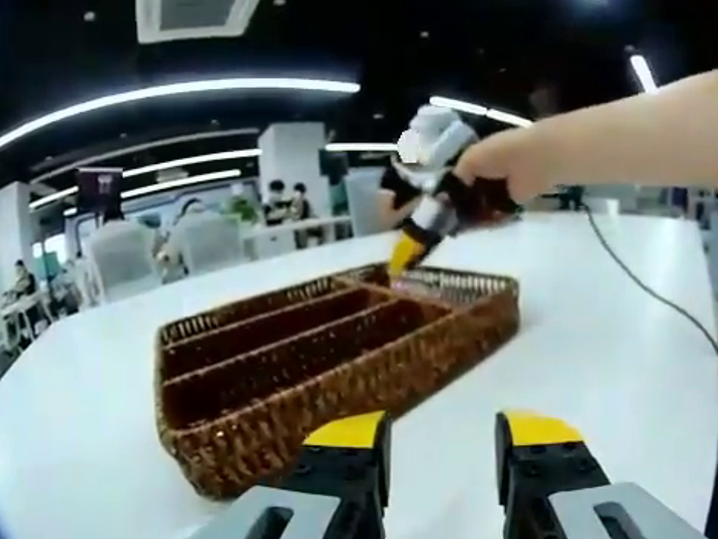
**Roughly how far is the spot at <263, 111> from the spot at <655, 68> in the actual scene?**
About 5.0 m.

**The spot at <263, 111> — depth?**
3.9 m.

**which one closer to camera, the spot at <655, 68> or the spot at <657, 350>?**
The spot at <657, 350> is in front.

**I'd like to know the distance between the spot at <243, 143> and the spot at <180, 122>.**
Around 1.1 m, point to point.

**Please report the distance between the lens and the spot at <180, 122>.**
Somewhere near 3.5 m.

